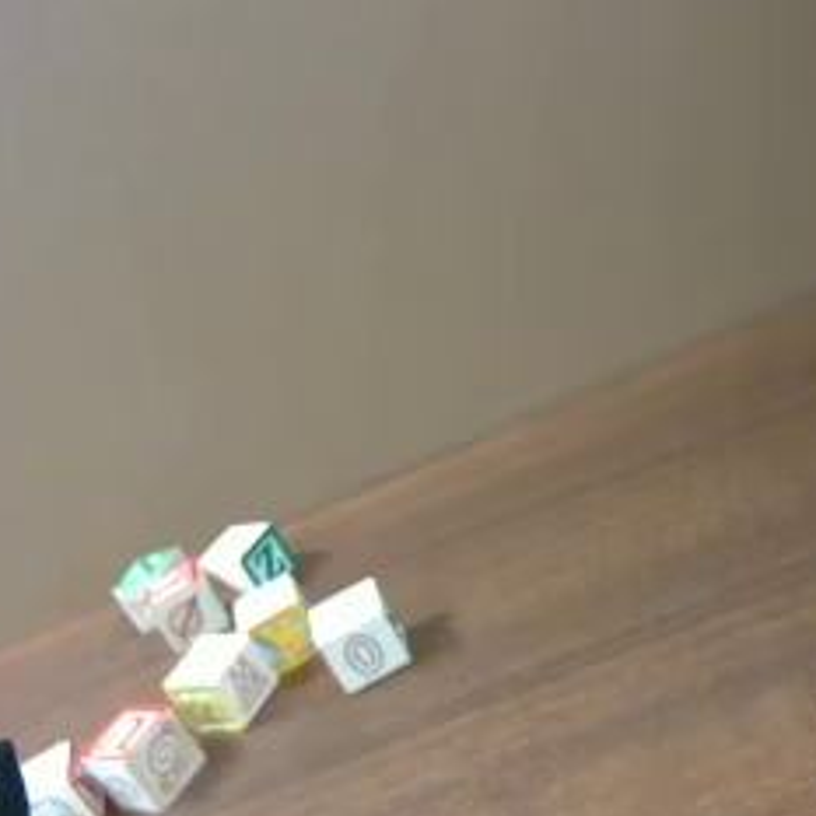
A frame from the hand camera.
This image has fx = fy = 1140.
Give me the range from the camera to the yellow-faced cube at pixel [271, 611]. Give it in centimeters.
49.6 cm from the camera.
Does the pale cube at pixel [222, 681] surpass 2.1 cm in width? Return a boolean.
True
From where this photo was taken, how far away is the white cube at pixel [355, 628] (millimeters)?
Its depth is about 461 mm.
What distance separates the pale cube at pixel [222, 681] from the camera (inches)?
18.6 in from the camera.
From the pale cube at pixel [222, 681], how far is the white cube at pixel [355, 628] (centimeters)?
It's about 6.4 cm.
